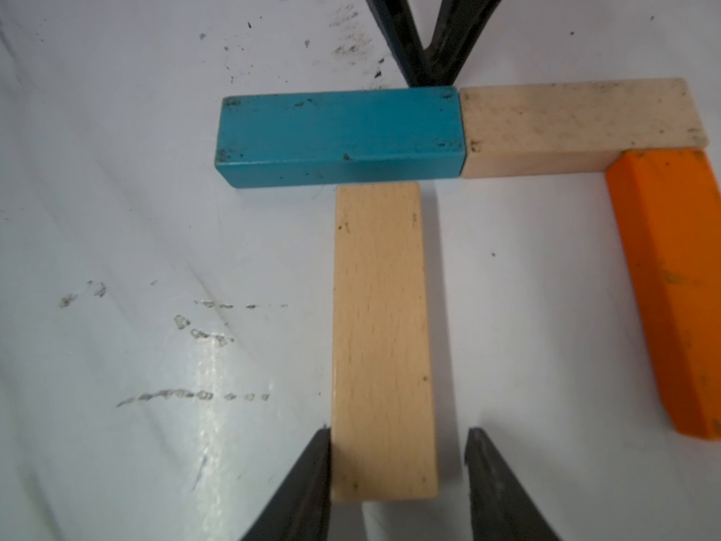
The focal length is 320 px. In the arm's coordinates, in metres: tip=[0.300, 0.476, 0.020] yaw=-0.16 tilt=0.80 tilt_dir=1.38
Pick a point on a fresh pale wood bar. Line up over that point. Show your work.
Fresh pale wood bar: at (383, 338)
Spot straight below the gripper: (400, 450)
Gap right in the picture ≈ -0.006 m
Gap up in the picture ≈ 0.029 m
Picture right, in the arm's axes = (cos(yaw), sin(yaw)) = (cos(-0.16), sin(-0.16)) = (0.987, -0.159)
Picture up, in the arm's axes = (-sin(yaw), cos(yaw)) = (0.159, 0.987)
Move = gap right * picture right + gap up * picture up = -0.006 * (0.987, -0.159) + 0.029 * (0.159, 0.987) = (-0.001, 0.030) m
New position = tip + move = (0.300, 0.476) + (-0.001, 0.030) = (0.299, 0.506) m
Distance to move = sqrt((-0.001)^2 + 0.030^2) = 0.030 m
Lined up to begin with (within 0.02 m)? 0.030 >= 0.02, so no
